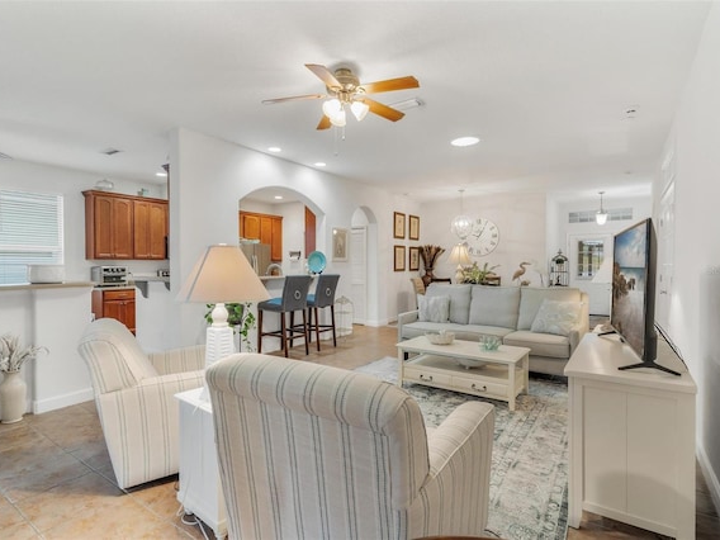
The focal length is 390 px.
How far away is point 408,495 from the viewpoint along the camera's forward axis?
0.99 m

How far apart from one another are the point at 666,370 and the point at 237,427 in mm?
1730

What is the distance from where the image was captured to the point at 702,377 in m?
2.36

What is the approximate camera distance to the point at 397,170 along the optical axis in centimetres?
558

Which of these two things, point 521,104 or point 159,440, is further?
point 521,104

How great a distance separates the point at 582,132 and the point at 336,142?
8.12ft

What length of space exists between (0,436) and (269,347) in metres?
2.82

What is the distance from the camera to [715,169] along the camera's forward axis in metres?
2.07

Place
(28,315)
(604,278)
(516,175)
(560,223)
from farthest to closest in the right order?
1. (560,223)
2. (516,175)
3. (604,278)
4. (28,315)

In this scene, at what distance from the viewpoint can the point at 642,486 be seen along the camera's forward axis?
171cm

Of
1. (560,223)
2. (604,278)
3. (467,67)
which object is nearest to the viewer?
(467,67)

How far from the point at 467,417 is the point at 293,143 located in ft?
11.6

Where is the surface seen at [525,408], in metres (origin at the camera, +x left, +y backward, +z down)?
(-1.35, -3.28, 1.14)

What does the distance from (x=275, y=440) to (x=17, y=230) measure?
5681mm

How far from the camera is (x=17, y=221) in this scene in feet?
16.1

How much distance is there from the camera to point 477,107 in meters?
3.30

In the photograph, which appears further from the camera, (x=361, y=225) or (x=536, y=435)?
(x=361, y=225)

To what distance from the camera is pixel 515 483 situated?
2.19m

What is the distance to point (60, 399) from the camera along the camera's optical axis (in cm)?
326

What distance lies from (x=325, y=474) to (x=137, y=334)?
5.53 m

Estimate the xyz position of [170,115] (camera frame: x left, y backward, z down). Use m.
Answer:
(1.66, -3.38, -1.35)

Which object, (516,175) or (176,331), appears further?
(516,175)

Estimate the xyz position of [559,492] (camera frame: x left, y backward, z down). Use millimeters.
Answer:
(-1042, -2103, 1165)
